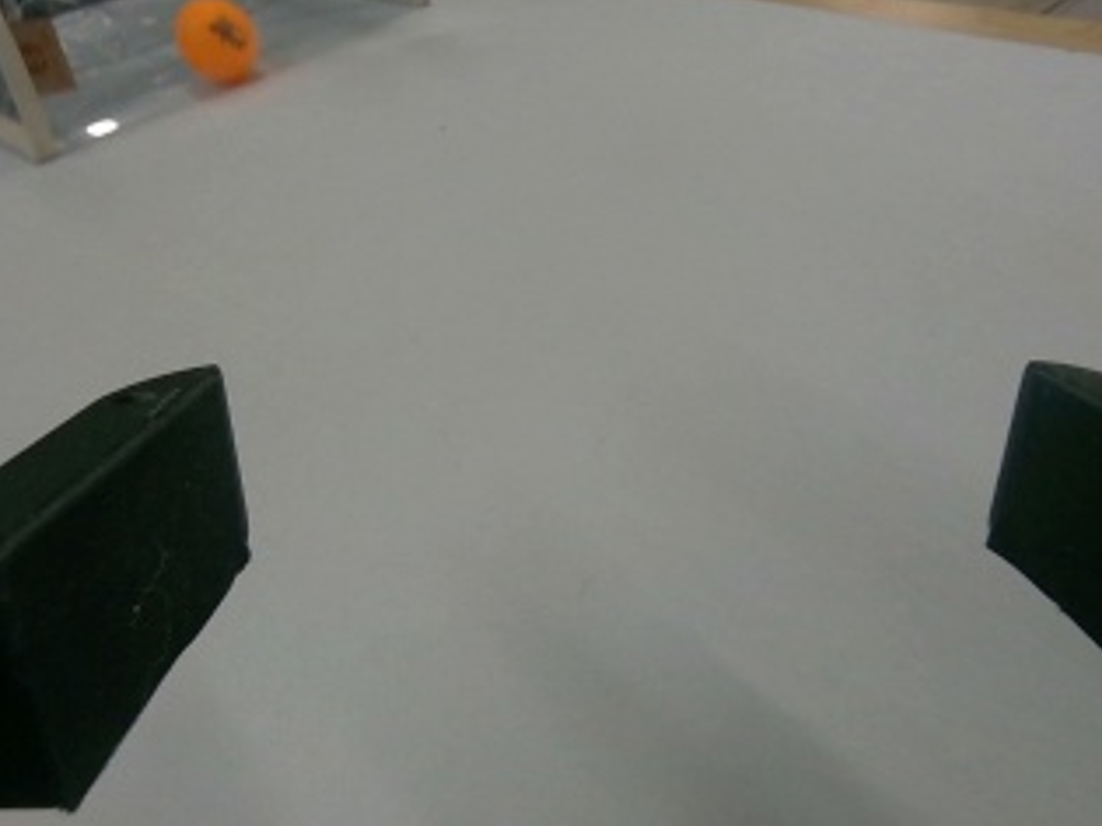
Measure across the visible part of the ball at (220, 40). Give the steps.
True span ~ 4.0 cm
Opposite edges: (176, 40), (257, 40)
Span in the image = 257 - 176 = 81 px
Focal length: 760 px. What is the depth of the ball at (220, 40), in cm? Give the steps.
Depth = focal length * true span / span in the image = 760 * 4.0 / 81 = 37.5 cm
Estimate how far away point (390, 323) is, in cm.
23.5
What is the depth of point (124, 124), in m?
0.386
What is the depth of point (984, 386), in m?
0.188
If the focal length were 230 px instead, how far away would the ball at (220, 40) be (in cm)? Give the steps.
Depth = focal length * true span / span in the image = 230 * 4.0 / 81 = 11.4 cm
